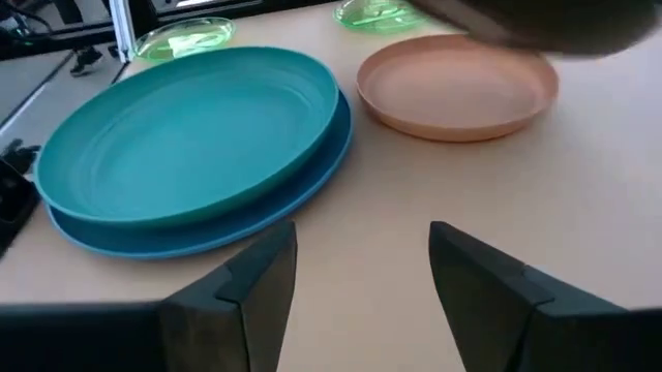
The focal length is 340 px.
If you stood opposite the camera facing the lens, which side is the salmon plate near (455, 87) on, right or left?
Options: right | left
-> left
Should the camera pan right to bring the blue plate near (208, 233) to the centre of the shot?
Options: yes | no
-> no
